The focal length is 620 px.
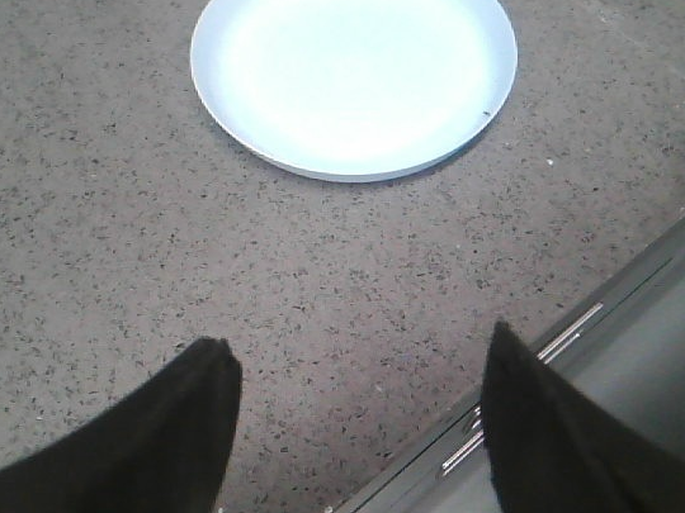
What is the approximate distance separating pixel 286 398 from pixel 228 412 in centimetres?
16.4

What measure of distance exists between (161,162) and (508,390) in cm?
27.4

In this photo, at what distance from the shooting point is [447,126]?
1.124 feet

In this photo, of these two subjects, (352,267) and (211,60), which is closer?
(352,267)

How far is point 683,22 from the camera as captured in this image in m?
0.383

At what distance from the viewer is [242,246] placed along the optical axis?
31.4 centimetres

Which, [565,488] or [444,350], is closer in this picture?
[565,488]

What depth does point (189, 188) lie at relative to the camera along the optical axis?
332mm

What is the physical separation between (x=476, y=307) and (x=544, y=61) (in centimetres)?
17.1

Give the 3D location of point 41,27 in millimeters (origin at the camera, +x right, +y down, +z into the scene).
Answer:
(-188, -143, 394)

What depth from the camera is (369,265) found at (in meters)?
0.307

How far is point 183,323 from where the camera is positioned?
11.63 inches

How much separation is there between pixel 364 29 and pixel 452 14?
0.181ft

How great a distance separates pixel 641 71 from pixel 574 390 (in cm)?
33.1

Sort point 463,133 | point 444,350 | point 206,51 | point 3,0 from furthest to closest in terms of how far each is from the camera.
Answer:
point 3,0 > point 206,51 > point 463,133 > point 444,350

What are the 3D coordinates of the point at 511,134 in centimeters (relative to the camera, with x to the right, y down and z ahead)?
(9.5, -6.8, 34.5)

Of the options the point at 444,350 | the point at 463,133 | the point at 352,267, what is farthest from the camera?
the point at 463,133

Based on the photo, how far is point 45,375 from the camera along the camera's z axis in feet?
0.935

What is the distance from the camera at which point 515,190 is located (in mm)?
327

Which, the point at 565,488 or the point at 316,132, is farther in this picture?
the point at 316,132

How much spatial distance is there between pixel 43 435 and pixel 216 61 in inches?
8.53

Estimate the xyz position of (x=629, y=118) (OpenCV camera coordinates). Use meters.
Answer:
(0.163, -0.078, 0.348)

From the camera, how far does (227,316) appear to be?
0.297 m
